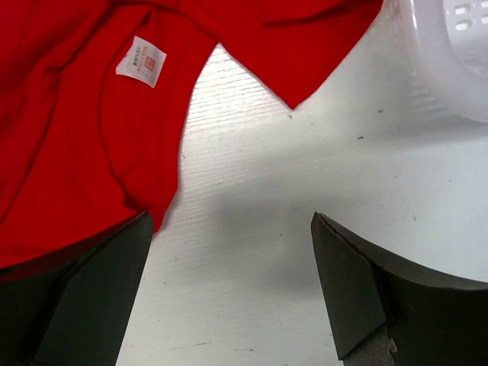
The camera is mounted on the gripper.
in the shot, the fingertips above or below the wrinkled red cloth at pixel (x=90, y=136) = below
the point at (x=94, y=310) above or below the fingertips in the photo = below
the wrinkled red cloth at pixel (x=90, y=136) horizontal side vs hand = left
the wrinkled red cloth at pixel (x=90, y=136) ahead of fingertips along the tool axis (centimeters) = 8
